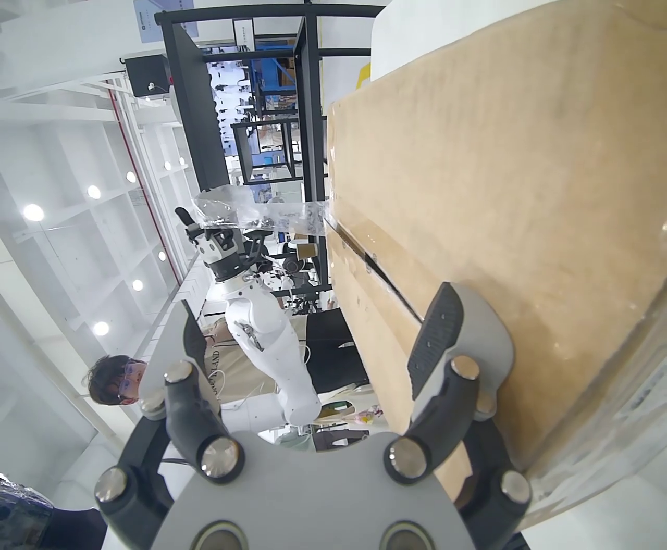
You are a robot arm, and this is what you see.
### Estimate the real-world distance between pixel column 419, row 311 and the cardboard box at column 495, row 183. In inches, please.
2.8

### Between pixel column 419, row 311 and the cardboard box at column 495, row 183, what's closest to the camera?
cardboard box at column 495, row 183

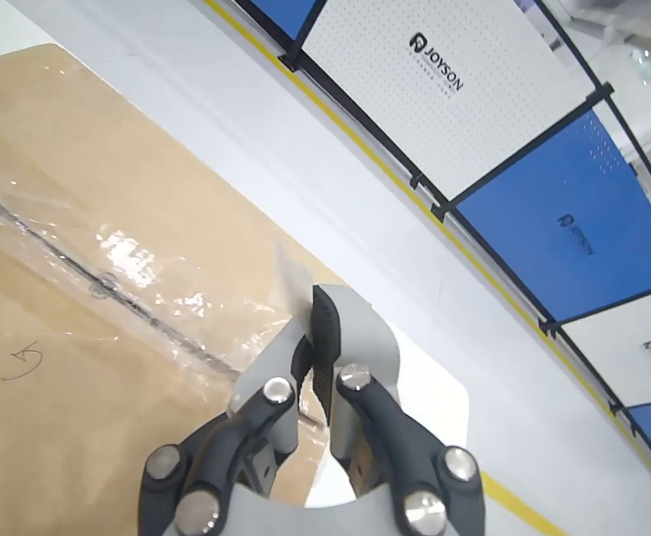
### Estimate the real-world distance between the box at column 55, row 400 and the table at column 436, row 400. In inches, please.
19.7

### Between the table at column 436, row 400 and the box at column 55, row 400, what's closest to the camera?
box

